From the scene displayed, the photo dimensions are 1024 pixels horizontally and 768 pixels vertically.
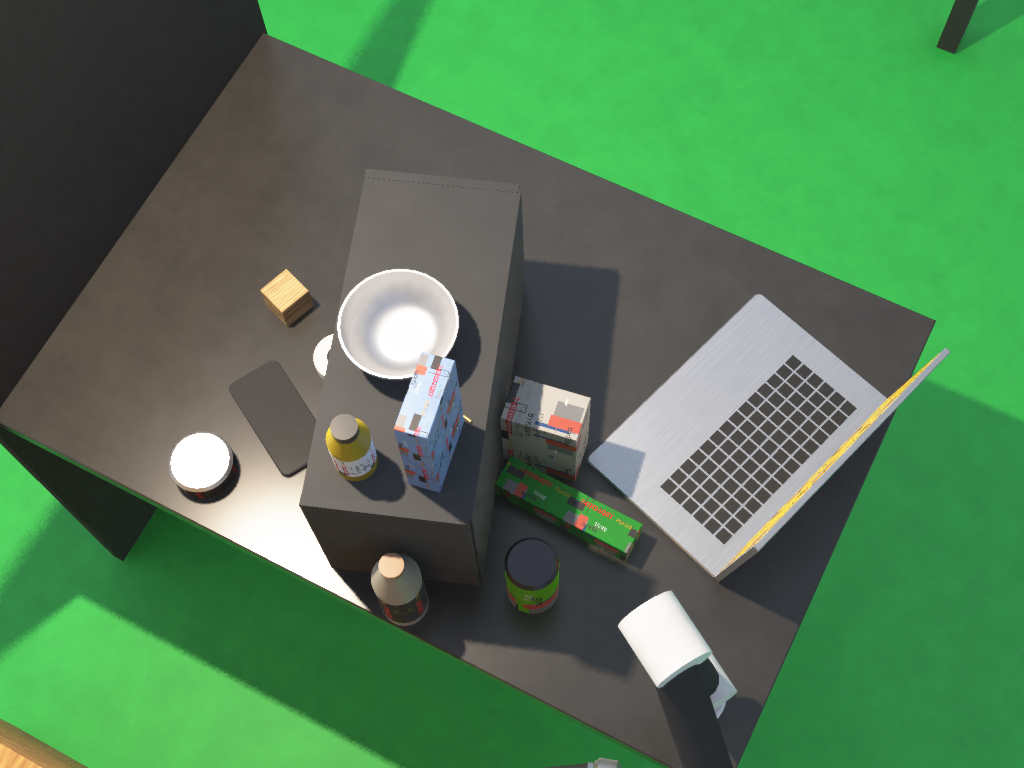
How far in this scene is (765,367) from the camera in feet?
6.30

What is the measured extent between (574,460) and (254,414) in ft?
1.46

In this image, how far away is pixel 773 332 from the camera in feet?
6.36

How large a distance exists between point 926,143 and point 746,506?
129.6 centimetres

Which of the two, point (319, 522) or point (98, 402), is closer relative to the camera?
point (319, 522)

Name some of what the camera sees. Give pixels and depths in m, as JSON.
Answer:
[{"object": "block", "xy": [287, 297], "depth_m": 1.939}]

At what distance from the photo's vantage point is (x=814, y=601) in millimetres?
2484

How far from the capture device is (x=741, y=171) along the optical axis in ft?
9.28

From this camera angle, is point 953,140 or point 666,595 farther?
point 953,140

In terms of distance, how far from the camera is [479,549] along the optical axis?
1731 mm

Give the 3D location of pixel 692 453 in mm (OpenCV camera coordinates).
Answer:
(237, 91, 1874)

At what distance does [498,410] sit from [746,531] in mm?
357

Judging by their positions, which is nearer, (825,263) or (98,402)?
(98,402)

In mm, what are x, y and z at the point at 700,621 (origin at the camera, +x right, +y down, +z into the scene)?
(238, 299, 1798)

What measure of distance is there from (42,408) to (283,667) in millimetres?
738

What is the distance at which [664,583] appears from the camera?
1.82 metres

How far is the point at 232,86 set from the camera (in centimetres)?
213.3

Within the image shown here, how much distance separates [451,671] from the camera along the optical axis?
96.56 inches
